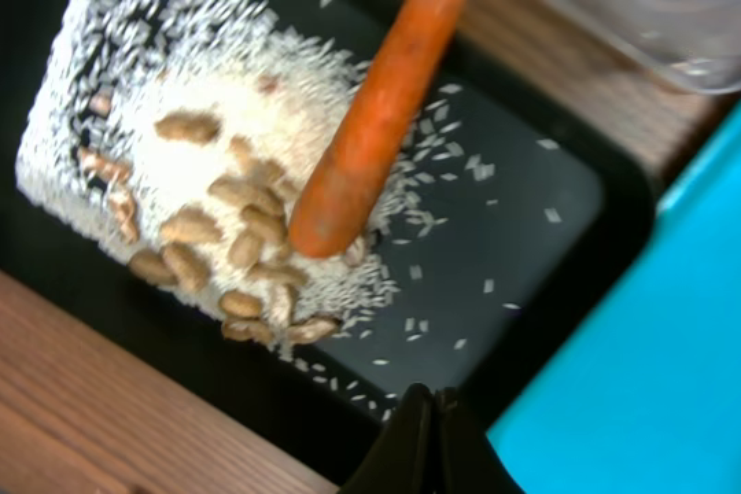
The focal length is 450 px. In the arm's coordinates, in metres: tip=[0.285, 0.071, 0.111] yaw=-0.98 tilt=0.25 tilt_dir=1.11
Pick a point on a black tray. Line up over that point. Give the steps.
Black tray: pixel (553, 265)
Going straight down, the gripper lands at: (464, 262)
Offset right in the picture ≈ 0.040 m
Offset up in the picture ≈ 0.001 m
Picture right, in the arm's axes = (cos(yaw), sin(yaw)) = (cos(-0.98), sin(-0.98)) = (0.557, -0.830)
Picture up, in the arm's axes = (-sin(yaw), cos(yaw)) = (0.830, 0.557)
Move = offset right × picture right + offset up × picture up = 0.040 × (0.557, -0.830) + 0.001 × (0.830, 0.557) = (0.023, -0.033) m
Goal = tip + move = (0.285, 0.071) + (0.023, -0.033) = (0.308, 0.038) m
Length of the move = √(0.023² + (-0.033)²) = 0.040 m
Lined up to begin with (within 0.02 m)? 0.040 ≥ 0.02, so no
